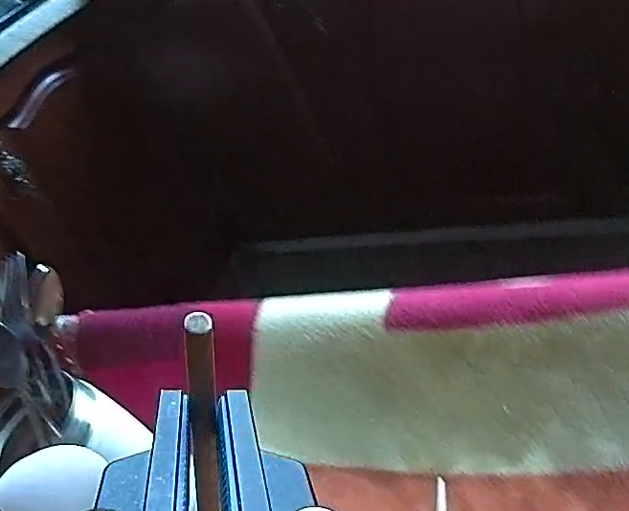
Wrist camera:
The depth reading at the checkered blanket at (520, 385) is 31.2 centimetres.
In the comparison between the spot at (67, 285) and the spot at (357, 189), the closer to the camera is the spot at (67, 285).
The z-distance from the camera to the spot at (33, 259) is 93.5 centimetres.
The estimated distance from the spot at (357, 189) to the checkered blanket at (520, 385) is 91.6 centimetres.
